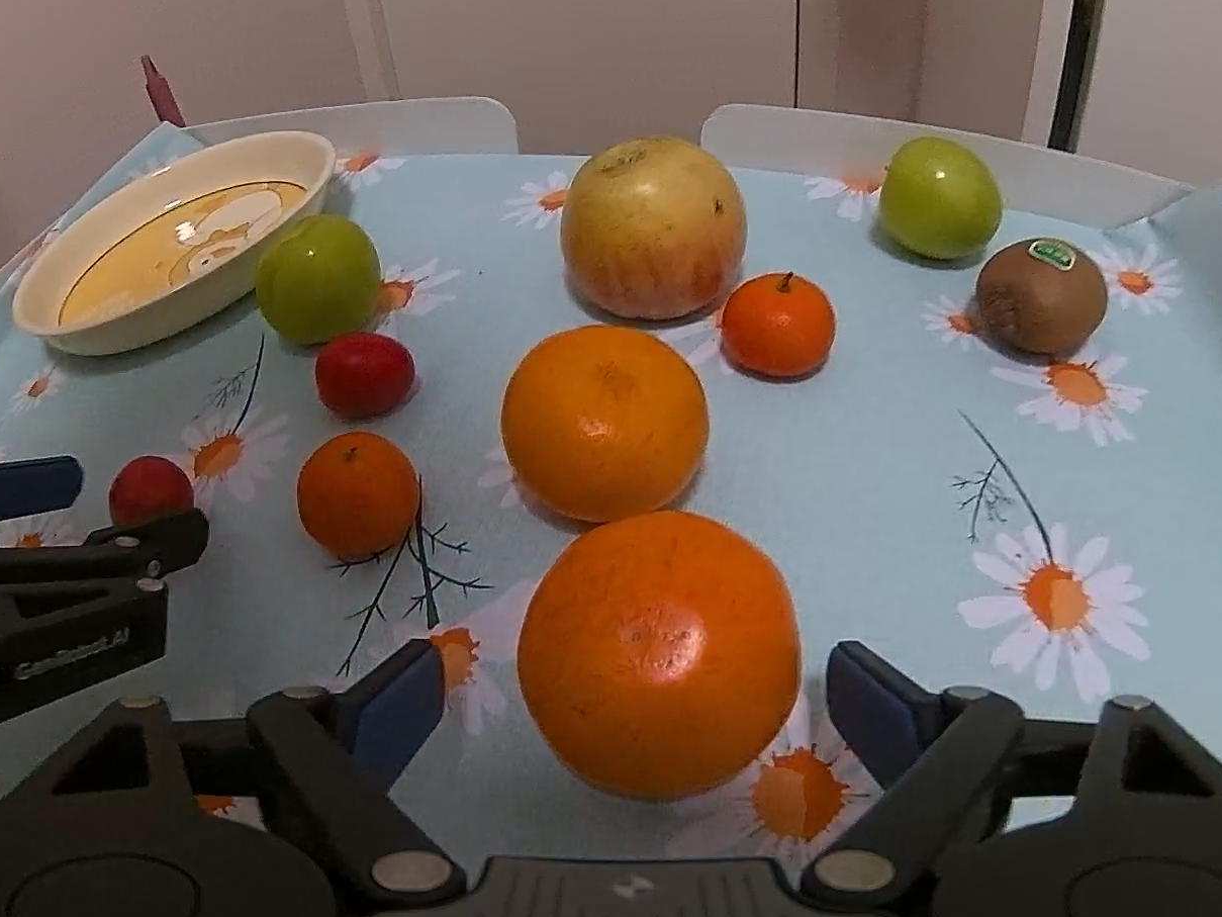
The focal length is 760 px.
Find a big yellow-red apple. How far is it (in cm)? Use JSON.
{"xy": [653, 227], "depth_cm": 25.2}
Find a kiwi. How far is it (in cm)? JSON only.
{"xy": [1042, 295], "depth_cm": 24.1}
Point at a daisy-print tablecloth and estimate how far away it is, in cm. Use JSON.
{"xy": [1177, 460], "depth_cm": 22.2}
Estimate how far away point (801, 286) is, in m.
0.25
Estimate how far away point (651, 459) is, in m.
0.20
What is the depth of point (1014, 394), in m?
0.25
